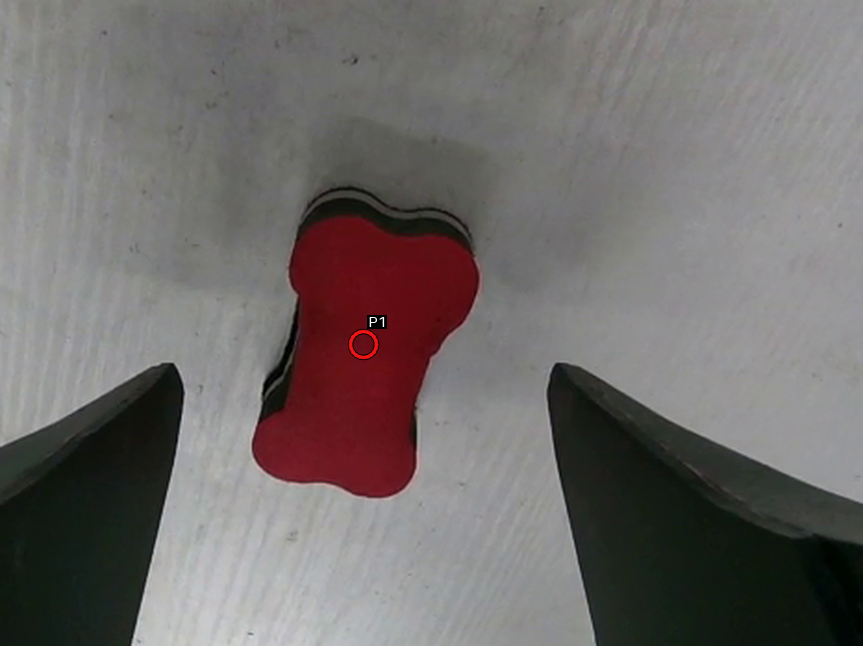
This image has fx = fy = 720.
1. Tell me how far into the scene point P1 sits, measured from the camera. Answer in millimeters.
156
